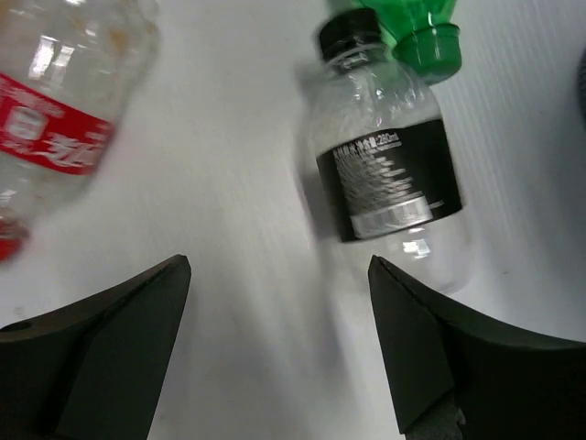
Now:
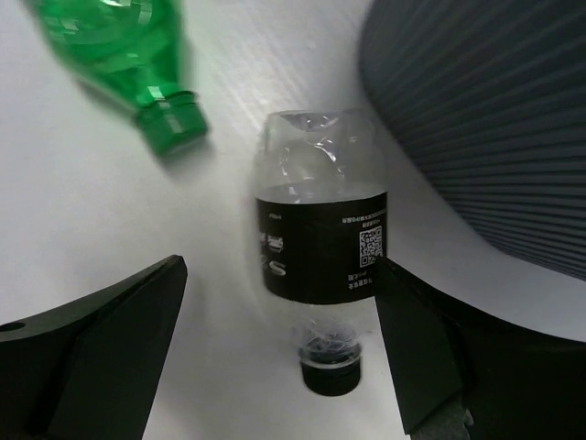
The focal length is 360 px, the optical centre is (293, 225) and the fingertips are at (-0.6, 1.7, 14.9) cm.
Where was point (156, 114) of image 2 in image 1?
[423, 38]
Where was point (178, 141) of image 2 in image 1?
[434, 67]
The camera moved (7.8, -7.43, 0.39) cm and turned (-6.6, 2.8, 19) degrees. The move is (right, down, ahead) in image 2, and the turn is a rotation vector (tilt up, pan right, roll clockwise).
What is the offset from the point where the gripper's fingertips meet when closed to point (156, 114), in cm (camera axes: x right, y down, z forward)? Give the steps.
In image 1: (423, 38)
Lens distortion: small
Corrected for the turn = (423, 38) rotated by (6.6, -2.8, -19) degrees = (334, -47)
Disparity in x = 334 - 156 = 178 px
Pixels from centre = 334 - 293 = 41 px
Depth = (focal length * move right - pixels from centre * move ahead) / disparity = (360 * 7.8 - 41 * 0.39) / 178 = (2808 - 15.99) / 178 = 2792.01 / 178 = 15.7 cm
Right of the camera = (x - centre x) * depth / focal length = (156 - 293) * 15.7 / 360 = -6.0 cm
Down from the camera = (y - centre y) * depth / focal length = (114 - 225) * 15.7 / 360 = -4.8 cm
Offset = (right, down, depth) - fingertips = (-6.0, -4.8, 15.7) - (-0.6, 1.7, 14.9) = (-5.4, -6.5, 0.8) cm
Would the fingertips close on that exact spot? no
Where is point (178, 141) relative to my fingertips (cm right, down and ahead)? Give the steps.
In image 1: (434, 67)
Lens distortion: small
Corrected for the turn = (434, 67) rotated by (6.6, -2.8, -19) degrees = (354, -19)
Disparity in x = 354 - 178 = 176 px
Pixels from centre = 354 - 293 = 61 px
Depth = (focal length * move right - pixels from centre * move ahead) / disparity = (360 * 7.8 - 61 * 0.39) / 176 = (2808 - 23.79) / 176 = 2784.21 / 176 = 15.8 cm
Right of the camera = (x - centre x) * depth / focal length = (178 - 293) * 15.8 / 360 = -5.0 cm
Down from the camera = (y - centre y) * depth / focal length = (141 - 225) * 15.8 / 360 = -3.7 cm
Offset = (right, down, depth) - fingertips = (-5.0, -3.7, 15.8) - (-0.6, 1.7, 14.9) = (-4.4, -5.4, 0.9) cm
Would the fingertips close on that exact spot? no
